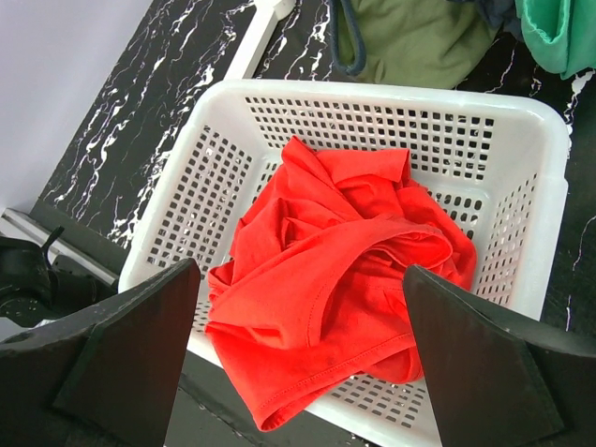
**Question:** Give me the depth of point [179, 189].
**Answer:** 39.7 cm

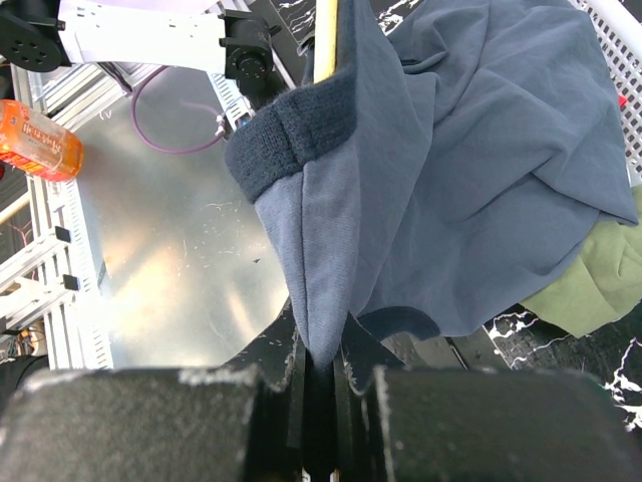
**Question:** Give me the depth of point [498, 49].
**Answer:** 34.8 cm

